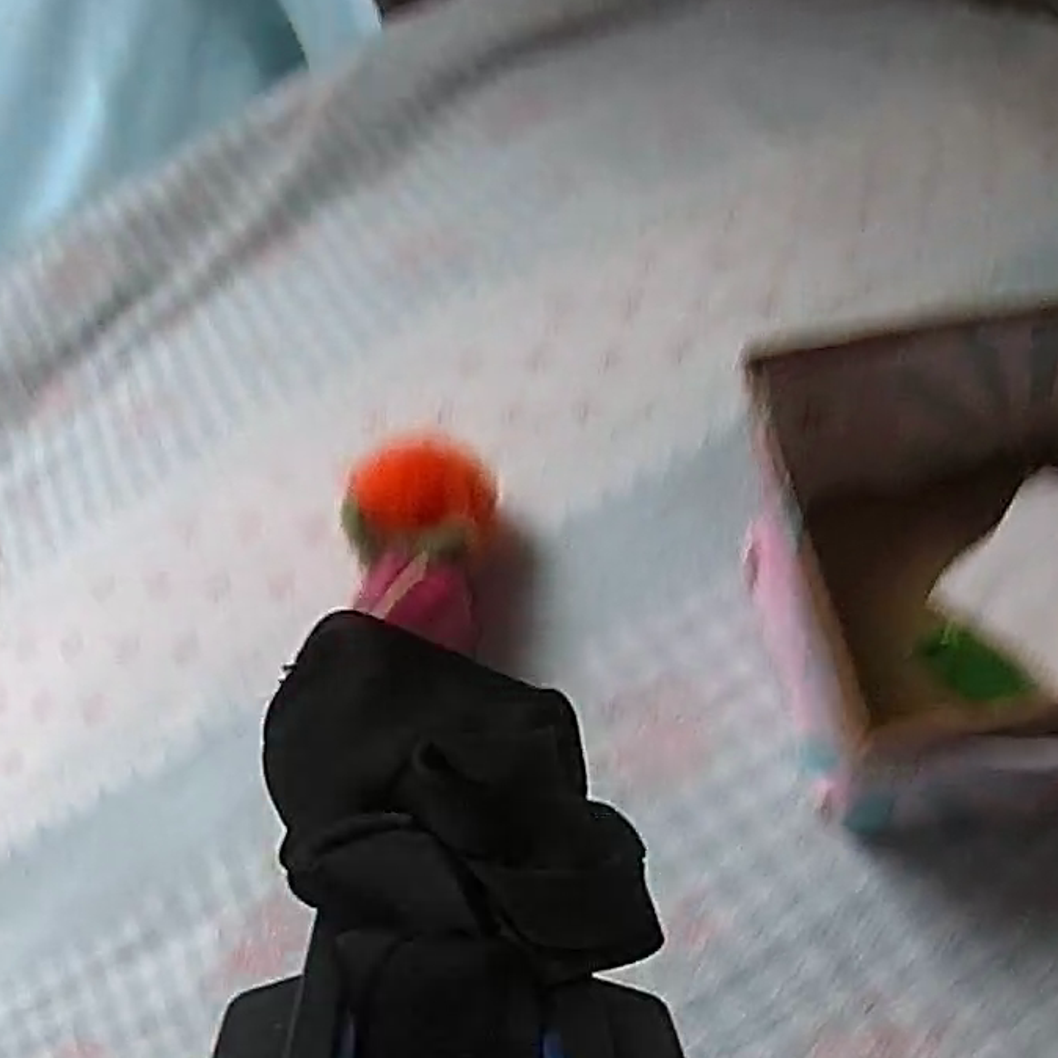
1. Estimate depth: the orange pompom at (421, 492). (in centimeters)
41.5
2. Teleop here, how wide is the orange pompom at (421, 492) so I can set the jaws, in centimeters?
6.6
